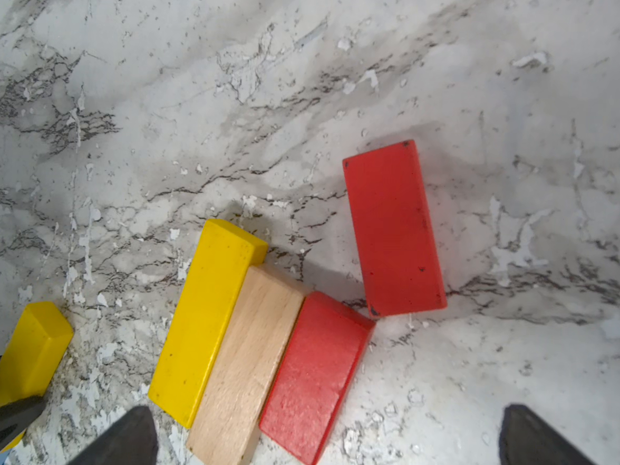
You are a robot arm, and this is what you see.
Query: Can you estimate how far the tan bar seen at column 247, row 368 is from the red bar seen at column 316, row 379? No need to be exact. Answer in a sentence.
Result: The 3D distance between the red bar seen at column 316, row 379 and the tan bar seen at column 247, row 368 comes to 3cm.
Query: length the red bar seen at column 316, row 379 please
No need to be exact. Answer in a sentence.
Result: Along its longest axis, the red bar seen at column 316, row 379 measures 6cm.
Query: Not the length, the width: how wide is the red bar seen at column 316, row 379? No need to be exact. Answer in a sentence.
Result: The true width of the red bar seen at column 316, row 379 is 3cm.
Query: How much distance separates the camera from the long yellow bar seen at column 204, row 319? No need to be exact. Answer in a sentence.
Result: The long yellow bar seen at column 204, row 319 appears at a camera distance of 17cm.
